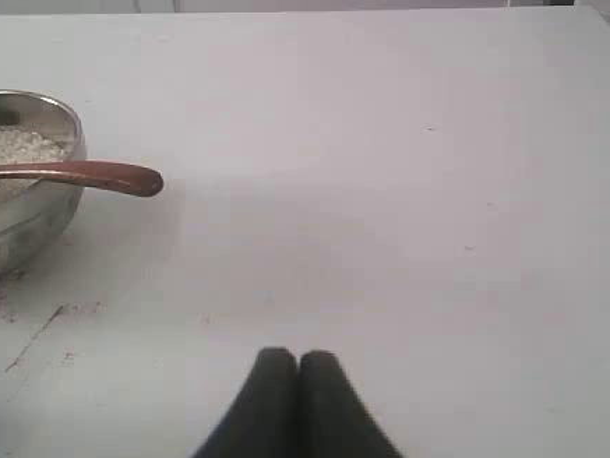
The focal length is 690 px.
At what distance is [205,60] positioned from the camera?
0.626 metres

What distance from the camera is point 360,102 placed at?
0.554 meters

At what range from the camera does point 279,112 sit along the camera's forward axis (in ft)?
1.787

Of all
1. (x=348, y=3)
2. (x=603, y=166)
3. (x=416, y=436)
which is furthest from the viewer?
(x=348, y=3)

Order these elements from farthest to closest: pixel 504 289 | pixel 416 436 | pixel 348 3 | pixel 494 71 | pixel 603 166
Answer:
1. pixel 348 3
2. pixel 494 71
3. pixel 603 166
4. pixel 504 289
5. pixel 416 436

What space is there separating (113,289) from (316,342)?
0.119 meters

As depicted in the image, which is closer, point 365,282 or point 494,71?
point 365,282

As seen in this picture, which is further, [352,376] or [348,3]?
[348,3]

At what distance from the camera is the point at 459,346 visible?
0.344 m

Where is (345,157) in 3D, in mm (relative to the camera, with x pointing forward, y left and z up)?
(487, -29, 51)

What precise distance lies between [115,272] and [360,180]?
17.2cm

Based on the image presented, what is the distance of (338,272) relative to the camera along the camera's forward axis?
1.279ft

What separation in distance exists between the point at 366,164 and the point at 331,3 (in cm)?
74.4

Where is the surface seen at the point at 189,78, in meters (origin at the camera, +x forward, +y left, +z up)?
(0.598, 0.101, 0.131)

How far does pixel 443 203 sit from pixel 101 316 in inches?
8.64

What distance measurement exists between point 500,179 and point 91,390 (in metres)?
0.288

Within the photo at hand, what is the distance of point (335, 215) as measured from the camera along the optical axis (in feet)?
1.419

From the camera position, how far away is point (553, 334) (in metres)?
0.350

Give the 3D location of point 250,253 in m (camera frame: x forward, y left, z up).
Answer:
(0.405, 0.032, -0.014)

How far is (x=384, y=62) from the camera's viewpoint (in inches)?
24.11

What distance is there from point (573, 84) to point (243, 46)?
295 mm

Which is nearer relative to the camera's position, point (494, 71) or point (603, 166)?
point (603, 166)

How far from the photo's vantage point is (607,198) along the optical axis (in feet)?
1.444
